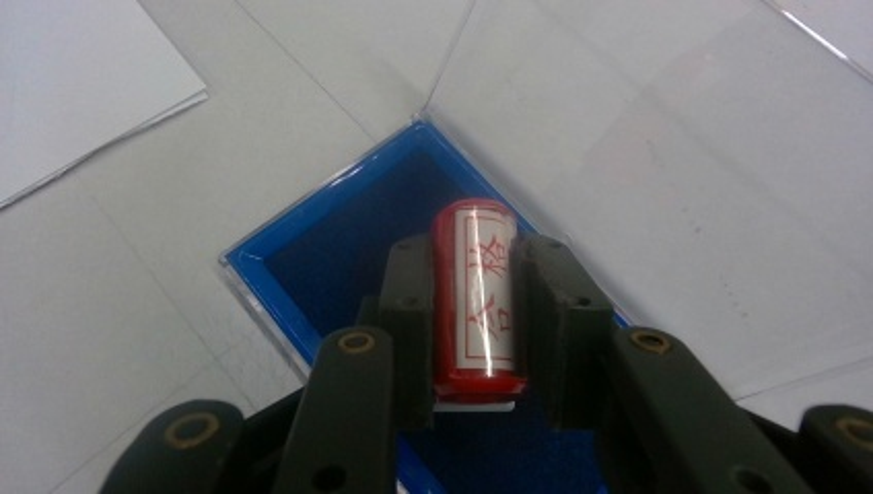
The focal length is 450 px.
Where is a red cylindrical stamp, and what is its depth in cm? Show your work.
Position in the image: (474, 231)
Edges: (477, 200), (479, 402)
Apparent size = √((479 − 477)² + (402 − 200)²) = 202 px
Real size ≈ 4.3 cm
Depth = focal length × real size / apparent size = 450 × 4.3 / 202 = 9.6 cm
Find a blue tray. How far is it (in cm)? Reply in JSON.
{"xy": [307, 264], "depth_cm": 14.0}
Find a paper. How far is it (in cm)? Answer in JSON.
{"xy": [97, 77], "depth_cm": 17.2}
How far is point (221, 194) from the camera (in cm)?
16.2
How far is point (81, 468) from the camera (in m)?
0.131
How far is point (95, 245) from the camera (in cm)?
15.2
